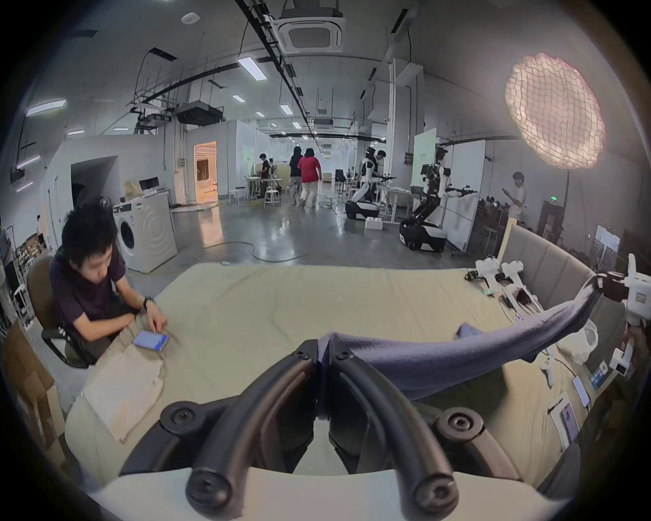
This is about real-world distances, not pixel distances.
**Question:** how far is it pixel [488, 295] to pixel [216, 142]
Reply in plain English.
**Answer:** I'd say 7.67 meters.

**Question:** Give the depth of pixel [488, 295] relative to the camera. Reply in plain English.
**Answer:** Close to 0.76 meters.

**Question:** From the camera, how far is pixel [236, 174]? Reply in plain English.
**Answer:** 5.62 meters or so.

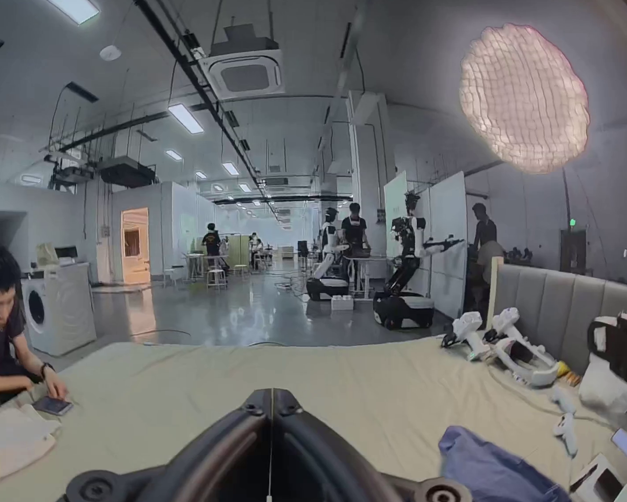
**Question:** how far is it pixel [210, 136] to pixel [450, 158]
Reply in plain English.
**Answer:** I'd say 7.09 meters.

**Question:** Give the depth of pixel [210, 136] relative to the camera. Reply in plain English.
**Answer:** Close to 6.04 meters.

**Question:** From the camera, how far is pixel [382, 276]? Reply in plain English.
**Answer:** 4.74 meters or so.

